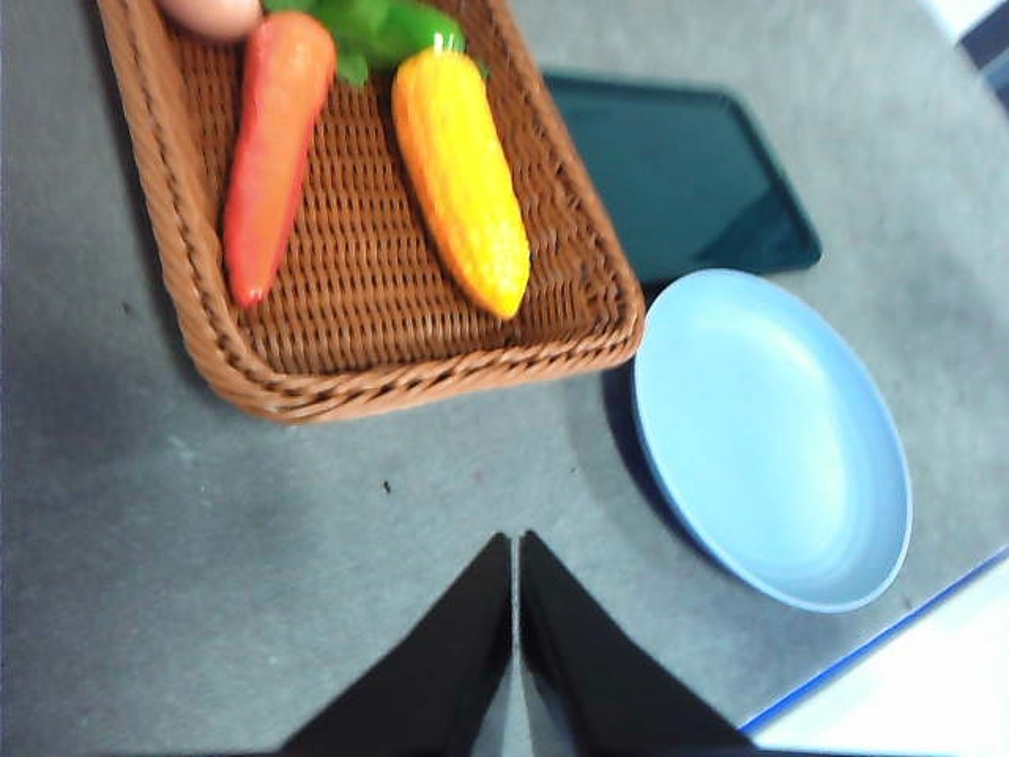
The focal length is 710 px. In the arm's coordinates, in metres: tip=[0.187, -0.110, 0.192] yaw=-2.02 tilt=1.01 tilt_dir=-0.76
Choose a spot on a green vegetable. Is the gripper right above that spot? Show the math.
Green vegetable: pixel (379, 27)
Spot straight below the gripper: (307, 708)
Gap right in the picture ≈ -0.026 m (measured in the arm's xy plane; from this camera angle, the point appears right of the landing spot)
Gap up in the picture ≈ 0.302 m
Picture right, in the arm's axes = (cos(yaw), sin(yaw)) = (cos(-2.02), sin(-2.02)) = (-0.434, -0.901)
Picture up, in the arm's axes = (-sin(yaw), cos(yaw)) = (0.901, -0.434)
Move = gap right * picture right + gap up * picture up = -0.026 * (-0.434, -0.901) + 0.302 * (0.901, -0.434) = (0.283, -0.108) m
Goal = tip + move = (0.187, -0.110) + (0.283, -0.108) = (0.470, -0.218) m
Distance to move = sqrt(0.283^2 + (-0.108)^2) = 0.303 m
Lined up (within 0.02 m)? 0.303 >= 0.02, so no
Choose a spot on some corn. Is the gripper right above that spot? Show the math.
Corn: pixel (461, 177)
Spot straight below the gripper: (307, 708)
Gap right in the picture ≈ 0.022 m
Gap up in the picture ≈ 0.218 m
Picture right, in the arm's axes = (cos(yaw), sin(yaw)) = (cos(-2.02), sin(-2.02)) = (-0.434, -0.901)
Picture up, in the arm's axes = (-sin(yaw), cos(yaw)) = (0.901, -0.434)
Move = gap right * picture right + gap up * picture up = 0.022 * (-0.434, -0.901) + 0.218 * (0.901, -0.434) = (0.187, -0.114) m
Goal = tip + move = (0.187, -0.110) + (0.187, -0.114) = (0.374, -0.224) m
Distance to move = sqrt(0.187^2 + (-0.114)^2) = 0.219 m
Lined up (within 0.02 m)? 0.219 >= 0.02, so no
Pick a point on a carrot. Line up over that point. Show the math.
Carrot: pixel (271, 150)
Spot straight below the gripper: (307, 708)
Gap right in the picture ≈ -0.058 m
Gap up in the picture ≈ 0.202 m
Picture right, in the arm's axes = (cos(yaw), sin(yaw)) = (cos(-2.02), sin(-2.02)) = (-0.434, -0.901)
Picture up, in the arm's axes = (-sin(yaw), cos(yaw)) = (0.901, -0.434)
Move = gap right * picture right + gap up * picture up = -0.058 * (-0.434, -0.901) + 0.202 * (0.901, -0.434) = (0.207, -0.035) m
Goal = tip + move = (0.187, -0.110) + (0.207, -0.035) = (0.394, -0.145) m
Distance to move = sqrt(0.207^2 + (-0.035)^2) = 0.210 m
Lined up before the move (within 0.02 m)? 0.210 >= 0.02, so no
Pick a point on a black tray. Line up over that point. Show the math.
Black tray: pixel (678, 174)
Spot straight below the gripper: (307, 708)
Gap right in the picture ≈ 0.196 m
Gap up in the picture ≈ 0.351 m
Picture right, in the arm's axes = (cos(yaw), sin(yaw)) = (cos(-2.02), sin(-2.02)) = (-0.434, -0.901)
Picture up, in the arm's axes = (-sin(yaw), cos(yaw)) = (0.901, -0.434)
Move = gap right * picture right + gap up * picture up = 0.196 * (-0.434, -0.901) + 0.351 * (0.901, -0.434) = (0.231, -0.329) m
Goal = tip + move = (0.187, -0.110) + (0.231, -0.329) = (0.418, -0.439) m
Distance to move = sqrt(0.231^2 + (-0.329)^2) = 0.402 m
Lined up before the move (within 0.02 m)? 0.402 >= 0.02, so no
